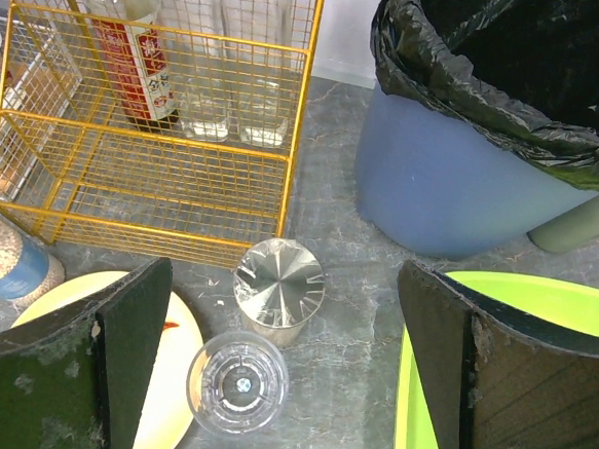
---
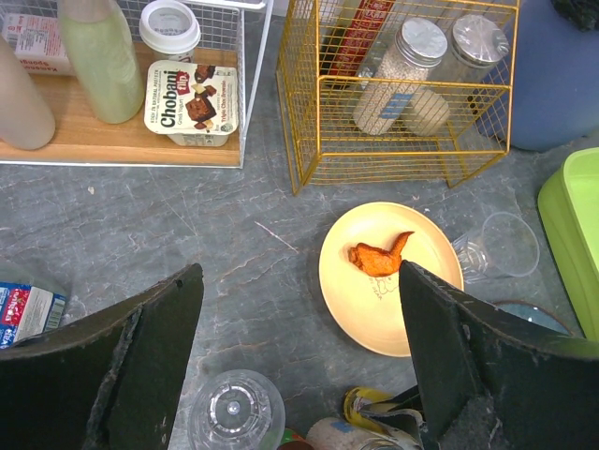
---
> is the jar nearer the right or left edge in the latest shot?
right
